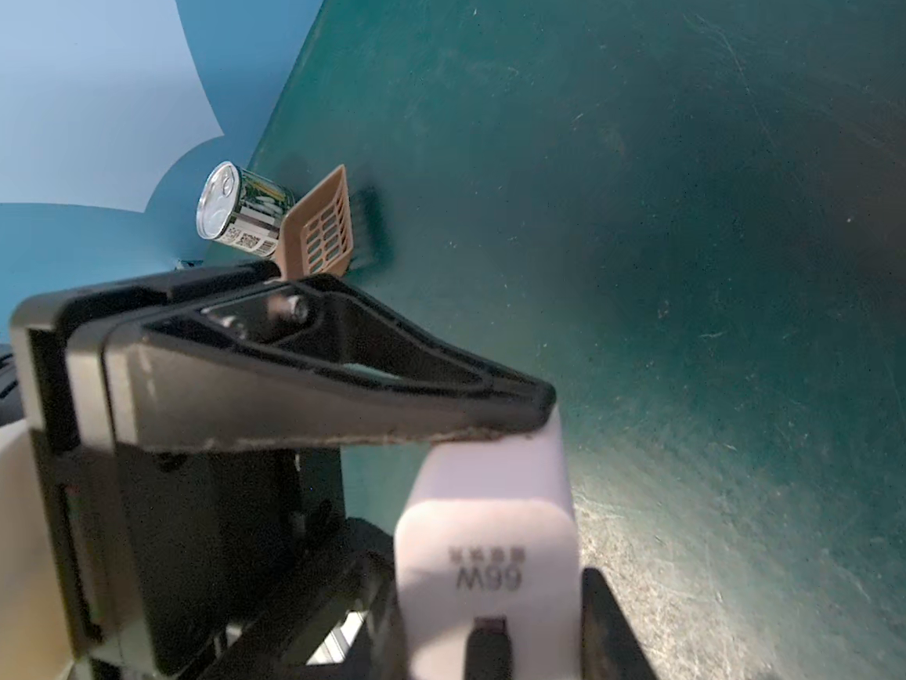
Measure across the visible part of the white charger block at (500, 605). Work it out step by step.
Physical size: about 2.8 cm
Endpoints: (402, 613), (580, 599)
Size in pixels = sqrt((580 - 402)^2 + (613 - 599)^2) = 179 px
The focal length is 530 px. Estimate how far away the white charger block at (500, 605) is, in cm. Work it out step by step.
Depth = focal length * physical size / size in pixels = 530 * 2.8 / 179 = 8.3 cm
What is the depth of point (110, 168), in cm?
58.4
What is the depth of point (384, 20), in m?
0.52
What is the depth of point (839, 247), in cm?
24.7
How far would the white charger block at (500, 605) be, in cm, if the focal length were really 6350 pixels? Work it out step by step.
Depth = focal length * physical size / size in pixels = 6350 * 2.8 / 179 = 99.3 cm
